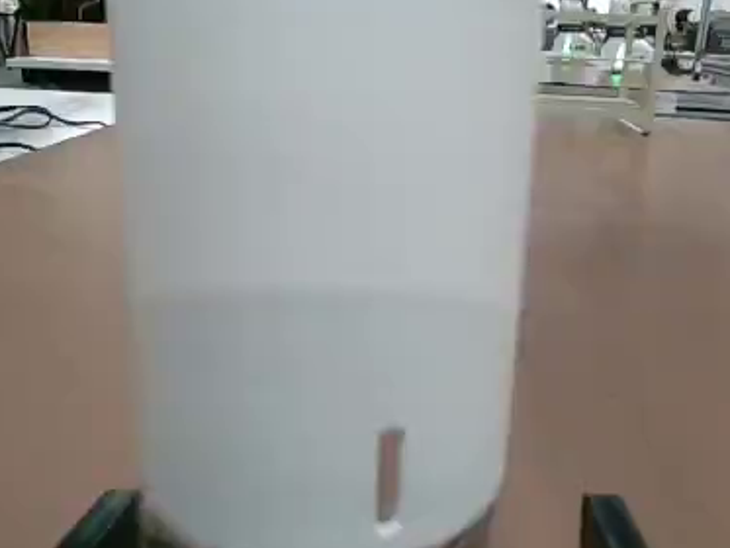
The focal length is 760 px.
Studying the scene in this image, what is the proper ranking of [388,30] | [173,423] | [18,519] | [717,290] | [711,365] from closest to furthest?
[388,30] < [173,423] < [18,519] < [711,365] < [717,290]

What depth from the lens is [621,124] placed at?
112.6 centimetres

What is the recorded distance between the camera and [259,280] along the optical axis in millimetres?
93

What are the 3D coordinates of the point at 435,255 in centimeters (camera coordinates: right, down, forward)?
(0.9, -0.2, 9.5)

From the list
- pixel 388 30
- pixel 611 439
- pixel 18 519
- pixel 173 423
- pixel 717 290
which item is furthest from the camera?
pixel 717 290

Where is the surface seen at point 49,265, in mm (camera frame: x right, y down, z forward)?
(-175, -5, 434)

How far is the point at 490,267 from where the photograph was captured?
4.00 inches

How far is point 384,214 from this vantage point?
9.1cm

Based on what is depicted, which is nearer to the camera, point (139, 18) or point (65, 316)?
point (139, 18)

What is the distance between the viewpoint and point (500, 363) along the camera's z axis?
0.111 m

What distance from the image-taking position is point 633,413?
286 mm

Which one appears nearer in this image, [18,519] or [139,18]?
[139,18]

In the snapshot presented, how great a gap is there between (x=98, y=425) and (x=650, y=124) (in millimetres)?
997

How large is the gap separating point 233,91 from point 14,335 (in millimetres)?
295

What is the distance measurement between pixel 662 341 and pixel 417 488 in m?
0.281

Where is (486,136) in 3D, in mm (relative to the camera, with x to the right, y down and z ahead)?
(15, -17, 94)

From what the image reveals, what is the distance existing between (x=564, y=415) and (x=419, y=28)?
22.5 centimetres

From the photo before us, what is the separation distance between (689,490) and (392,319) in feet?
0.613

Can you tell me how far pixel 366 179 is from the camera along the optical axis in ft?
0.292

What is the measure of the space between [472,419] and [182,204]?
0.050 metres

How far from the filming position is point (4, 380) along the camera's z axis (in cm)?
30.1

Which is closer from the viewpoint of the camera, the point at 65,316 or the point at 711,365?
the point at 711,365

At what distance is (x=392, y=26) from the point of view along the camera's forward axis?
3.30 inches
